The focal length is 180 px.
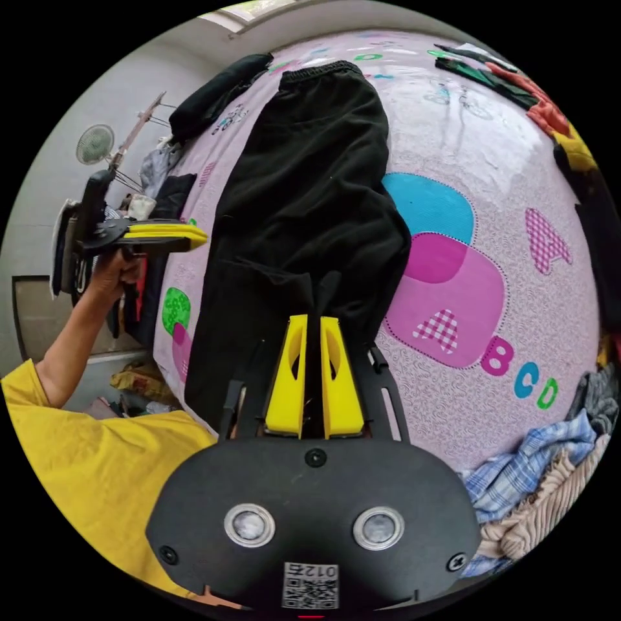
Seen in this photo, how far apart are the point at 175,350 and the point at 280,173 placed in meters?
0.449

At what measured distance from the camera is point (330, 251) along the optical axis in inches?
6.96

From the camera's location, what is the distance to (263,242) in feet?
0.765

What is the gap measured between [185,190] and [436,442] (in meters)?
0.777

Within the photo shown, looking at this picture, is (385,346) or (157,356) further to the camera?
(157,356)

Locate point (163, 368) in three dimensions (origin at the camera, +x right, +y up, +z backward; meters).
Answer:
(-0.436, -0.156, -0.414)

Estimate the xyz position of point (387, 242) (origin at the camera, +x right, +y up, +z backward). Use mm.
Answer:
(71, 68, -153)

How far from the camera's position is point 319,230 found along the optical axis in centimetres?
19.4

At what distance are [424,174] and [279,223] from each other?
199 mm

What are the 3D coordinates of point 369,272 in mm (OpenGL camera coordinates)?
(53, 40, -160)

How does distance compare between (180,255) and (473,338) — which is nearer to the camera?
(473,338)

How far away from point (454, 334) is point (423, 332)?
0.035 m

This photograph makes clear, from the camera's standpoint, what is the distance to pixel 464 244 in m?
0.145

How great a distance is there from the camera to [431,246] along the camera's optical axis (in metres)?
0.162

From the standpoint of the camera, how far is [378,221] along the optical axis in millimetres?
155

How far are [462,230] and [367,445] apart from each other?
22.3cm

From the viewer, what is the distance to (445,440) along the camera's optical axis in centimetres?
14.9

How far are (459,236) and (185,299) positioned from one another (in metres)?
0.501

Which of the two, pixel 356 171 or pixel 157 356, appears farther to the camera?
pixel 157 356

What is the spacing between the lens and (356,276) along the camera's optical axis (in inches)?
6.57

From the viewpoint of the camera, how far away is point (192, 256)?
345 mm
